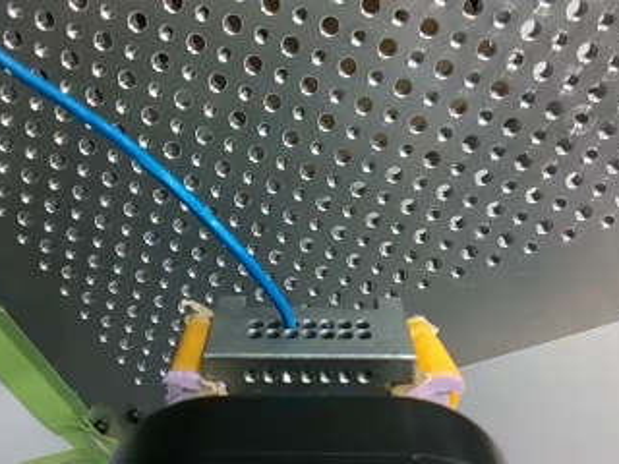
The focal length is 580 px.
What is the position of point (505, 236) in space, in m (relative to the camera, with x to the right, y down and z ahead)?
(0.107, 0.003, 0.319)

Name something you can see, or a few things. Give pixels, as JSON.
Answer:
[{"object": "small metal connector", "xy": [306, 339]}]

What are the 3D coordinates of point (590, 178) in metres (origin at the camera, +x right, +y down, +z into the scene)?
(0.141, -0.027, 0.296)

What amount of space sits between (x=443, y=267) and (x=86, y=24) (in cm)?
22.2

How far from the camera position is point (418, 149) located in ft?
0.97

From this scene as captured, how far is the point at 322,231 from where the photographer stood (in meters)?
0.32

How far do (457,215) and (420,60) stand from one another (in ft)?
0.28

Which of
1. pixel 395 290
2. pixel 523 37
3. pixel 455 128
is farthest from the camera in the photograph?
pixel 395 290

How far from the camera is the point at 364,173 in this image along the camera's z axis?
0.995ft

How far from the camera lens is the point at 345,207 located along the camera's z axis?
315mm

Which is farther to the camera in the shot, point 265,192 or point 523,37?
point 265,192

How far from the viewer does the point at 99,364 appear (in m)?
0.38

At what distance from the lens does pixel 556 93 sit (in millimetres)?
277

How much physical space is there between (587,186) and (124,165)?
0.24m

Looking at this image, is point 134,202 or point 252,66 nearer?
point 252,66

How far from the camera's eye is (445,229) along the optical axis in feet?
1.03

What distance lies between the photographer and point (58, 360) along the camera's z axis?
0.38 meters

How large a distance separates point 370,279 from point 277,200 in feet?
0.23
